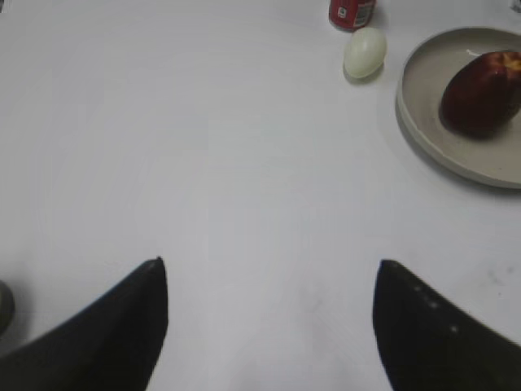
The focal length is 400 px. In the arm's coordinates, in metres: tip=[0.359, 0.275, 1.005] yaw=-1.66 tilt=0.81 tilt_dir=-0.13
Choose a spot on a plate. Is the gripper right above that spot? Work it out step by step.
Plate: at (424, 121)
Spot straight below the gripper: (250, 349)
Error right in the image ≈ 0.180 m
Error up in the image ≈ 0.228 m
Image right, in the arm's axes = (cos(yaw), sin(yaw)) = (cos(-1.66), sin(-1.66)) = (-0.089, -0.996)
Image up, in the arm's axes = (-sin(yaw), cos(yaw)) = (0.996, -0.089)
Move = error right × image right + error up × image up = 0.180 × (-0.089, -0.996) + 0.228 × (0.996, -0.089) = (0.211, -0.200) m
New position = tip + move = (0.359, 0.275) + (0.211, -0.200) = (0.570, 0.075) m
Distance to move = √(0.211² + (-0.200)²) = 0.291 m
Lined up (within 0.02 m)? 0.291 ≥ 0.02, so no
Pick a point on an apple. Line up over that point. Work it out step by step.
Apple: at (480, 94)
Spot straight below the gripper: (250, 349)
Error right in the image ≈ 0.212 m
Error up in the image ≈ 0.224 m
Image right, in the arm's axes = (cos(yaw), sin(yaw)) = (cos(-1.66), sin(-1.66)) = (-0.089, -0.996)
Image up, in the arm's axes = (-sin(yaw), cos(yaw)) = (0.996, -0.089)
Move = error right × image right + error up × image up = 0.212 × (-0.089, -0.996) + 0.224 × (0.996, -0.089) = (0.204, -0.231) m
New position = tip + move = (0.359, 0.275) + (0.204, -0.231) = (0.563, 0.044) m
Distance to move = √(0.204² + (-0.231)²) = 0.308 m
Lined up already (within 0.02 m)? 0.308 ≥ 0.02, so no
